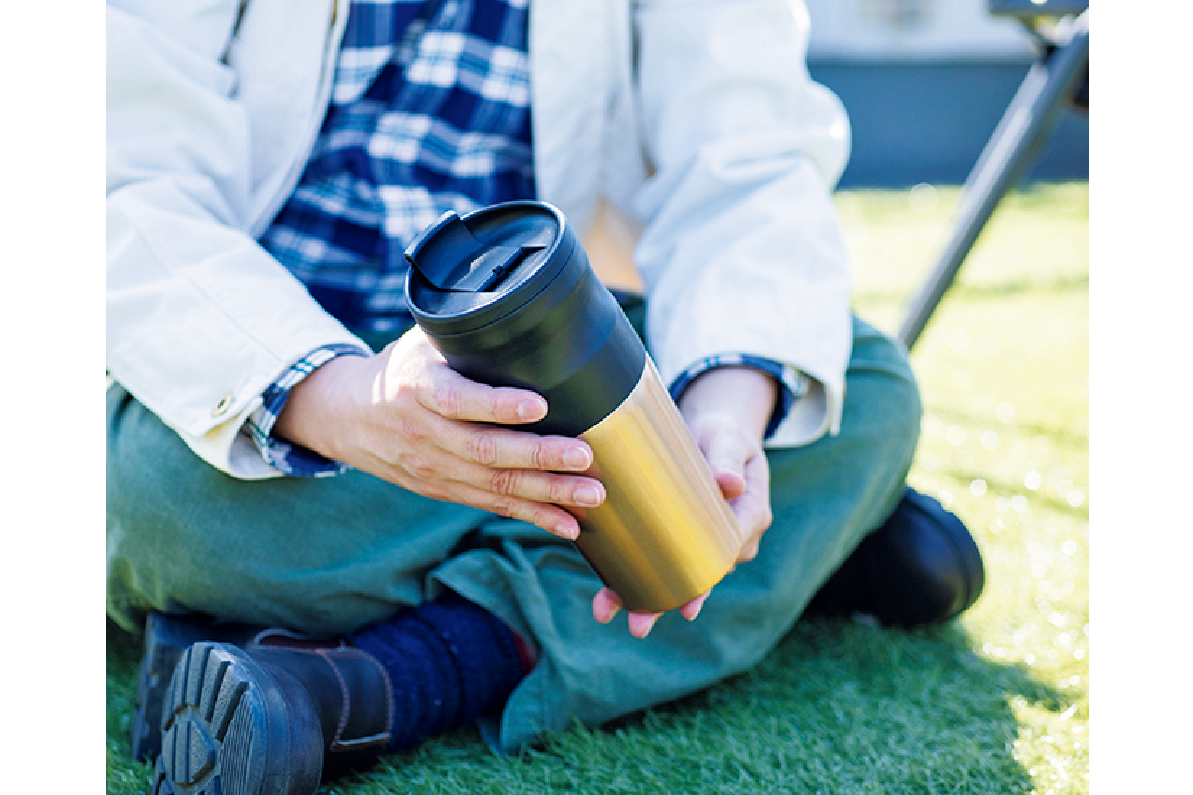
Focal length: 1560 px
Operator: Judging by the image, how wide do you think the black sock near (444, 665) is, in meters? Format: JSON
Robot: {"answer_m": 0.073}
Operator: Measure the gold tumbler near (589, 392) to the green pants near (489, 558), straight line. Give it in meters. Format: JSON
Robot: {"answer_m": 0.207}
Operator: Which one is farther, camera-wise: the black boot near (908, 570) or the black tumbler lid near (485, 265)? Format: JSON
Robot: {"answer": "black boot"}
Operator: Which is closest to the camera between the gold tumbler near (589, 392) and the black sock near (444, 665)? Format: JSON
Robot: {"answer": "gold tumbler"}
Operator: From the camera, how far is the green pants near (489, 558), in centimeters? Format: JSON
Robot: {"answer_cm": 88.1}
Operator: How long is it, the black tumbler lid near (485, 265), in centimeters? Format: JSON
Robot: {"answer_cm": 7.9}
